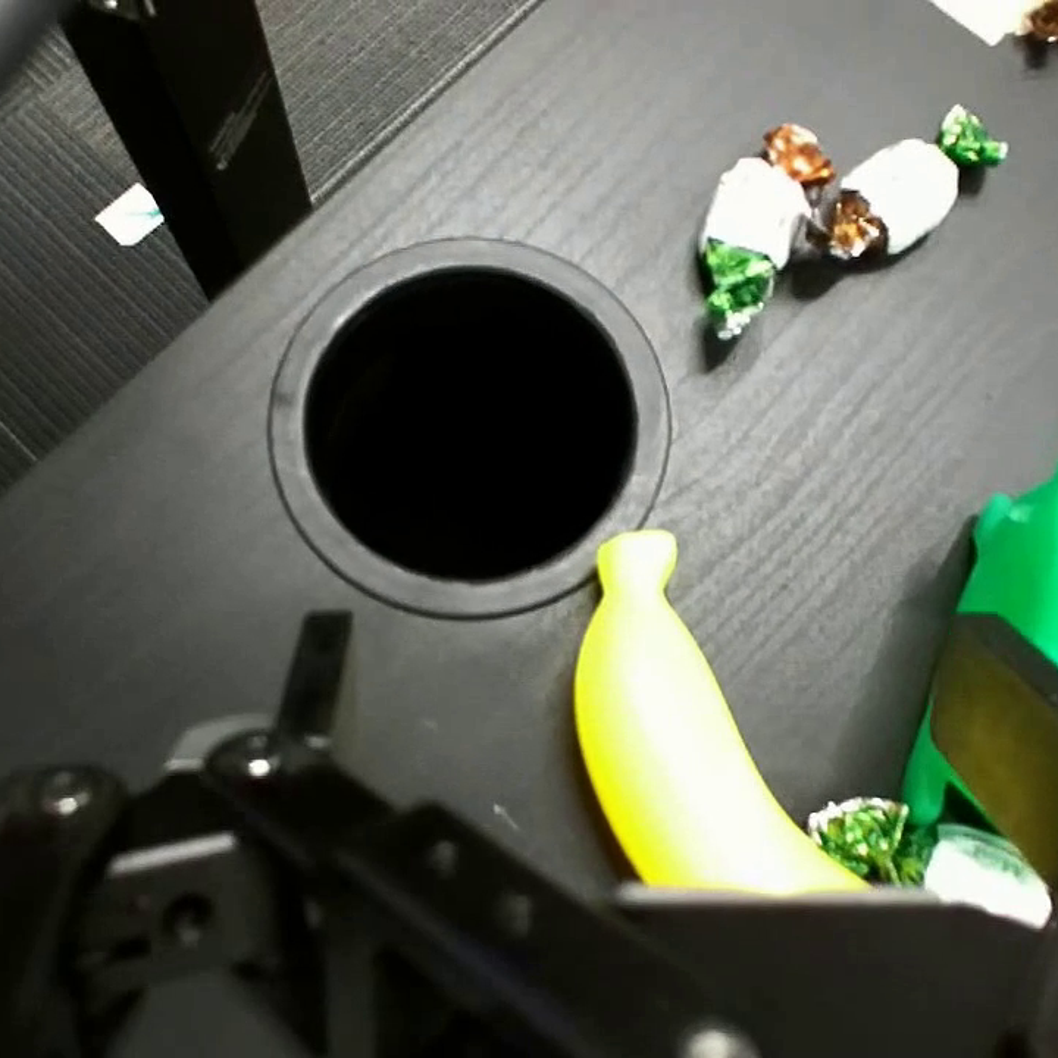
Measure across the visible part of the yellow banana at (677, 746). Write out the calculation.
Physical span ≈ 3.2 cm
Edges: (594, 794), (732, 716)
Span in pixels = √((732 - 594)² + (794 - 716)²) = 159 px
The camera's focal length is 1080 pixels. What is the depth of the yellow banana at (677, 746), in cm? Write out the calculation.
Distance from the camera = focal length × physical span / span in pixels = 1080 × 3.2 / 159 = 21.7 cm
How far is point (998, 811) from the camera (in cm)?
14.2
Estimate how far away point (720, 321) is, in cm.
23.5
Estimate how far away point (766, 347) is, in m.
0.246
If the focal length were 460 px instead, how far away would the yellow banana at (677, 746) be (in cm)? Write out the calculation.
Distance from the camera = focal length × physical span / span in pixels = 460 × 3.2 / 159 = 9.3 cm
